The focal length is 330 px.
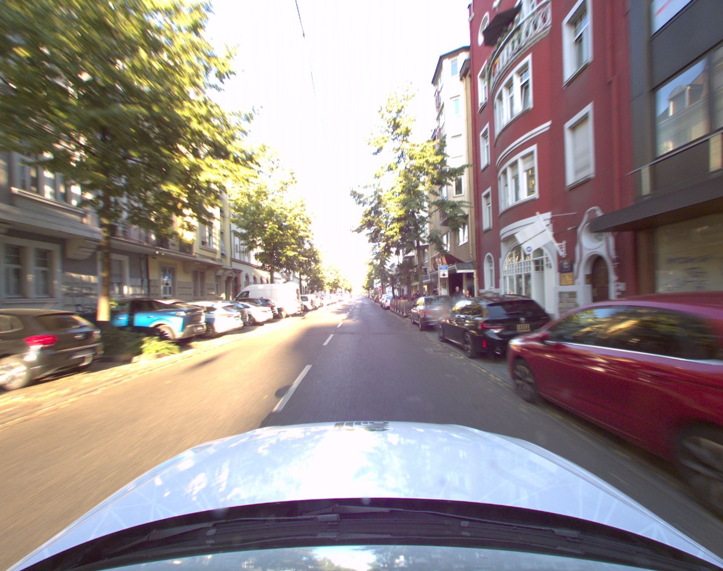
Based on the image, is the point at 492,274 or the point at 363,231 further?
the point at 363,231

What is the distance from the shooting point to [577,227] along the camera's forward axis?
11.6 m

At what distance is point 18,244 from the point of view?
1191 cm

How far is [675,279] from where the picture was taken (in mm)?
8194

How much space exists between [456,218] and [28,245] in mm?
18911

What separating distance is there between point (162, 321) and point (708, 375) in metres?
12.3

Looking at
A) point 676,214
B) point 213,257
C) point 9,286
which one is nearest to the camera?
point 676,214

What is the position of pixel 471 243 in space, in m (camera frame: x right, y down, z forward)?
(7.24, -2.69, 22.35)

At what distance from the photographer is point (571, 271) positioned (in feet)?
39.5

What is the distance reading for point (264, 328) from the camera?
58.5 feet

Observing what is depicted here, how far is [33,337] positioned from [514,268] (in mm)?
17119

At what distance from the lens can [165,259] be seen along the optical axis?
821 inches

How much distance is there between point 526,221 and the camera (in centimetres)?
1425

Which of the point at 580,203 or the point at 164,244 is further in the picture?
the point at 164,244

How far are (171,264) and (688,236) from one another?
2413 cm

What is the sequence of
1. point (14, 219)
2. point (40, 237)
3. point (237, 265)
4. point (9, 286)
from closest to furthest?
point (14, 219) < point (9, 286) < point (40, 237) < point (237, 265)

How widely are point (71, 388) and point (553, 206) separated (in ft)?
50.3

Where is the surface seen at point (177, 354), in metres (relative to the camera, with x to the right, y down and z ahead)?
(-5.47, 2.04, 9.76)

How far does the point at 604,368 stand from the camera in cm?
322

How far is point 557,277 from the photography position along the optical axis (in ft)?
42.1

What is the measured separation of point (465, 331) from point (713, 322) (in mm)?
6109

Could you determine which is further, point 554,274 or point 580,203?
point 554,274

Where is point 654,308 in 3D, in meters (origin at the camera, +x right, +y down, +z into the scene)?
(2.51, 0.19, 2.92)
